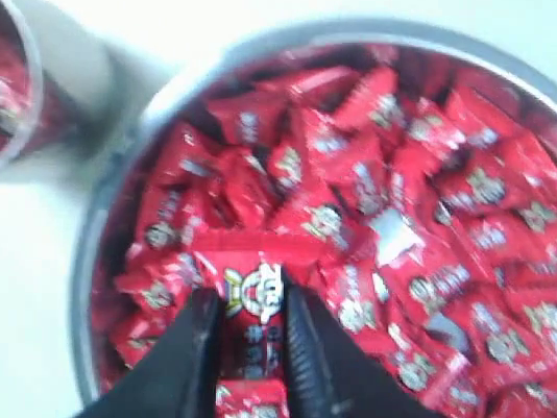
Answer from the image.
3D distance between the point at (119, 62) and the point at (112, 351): 5.1 inches.
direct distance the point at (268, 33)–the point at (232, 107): 1.2 inches.
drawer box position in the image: No drawer box visible.
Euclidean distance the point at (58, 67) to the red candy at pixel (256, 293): 4.3 inches.
